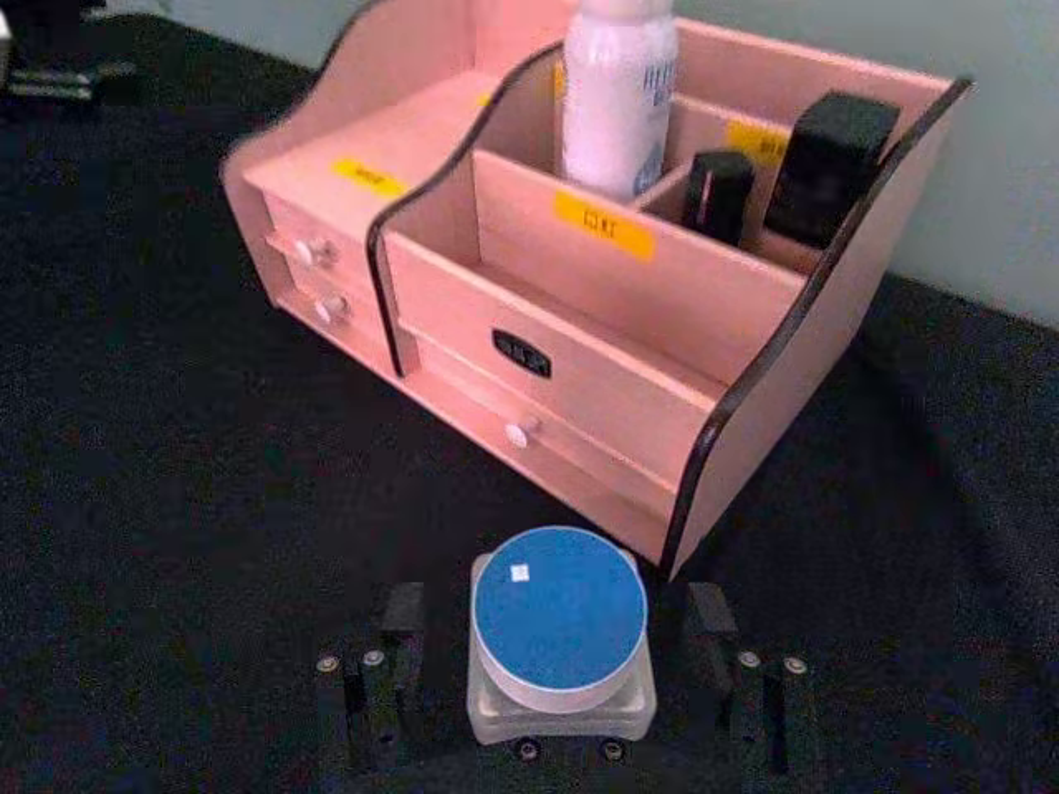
Input: Does a 2.7 inches opening suffice to grasp the blue lid across its width?
Options: Yes | No
Output: Yes
Input: How far is the blue lid from where the picture was taken?
Options: 22.9 inches | 4.5 inches | 7.8 inches | 13.3 inches
Output: 7.8 inches
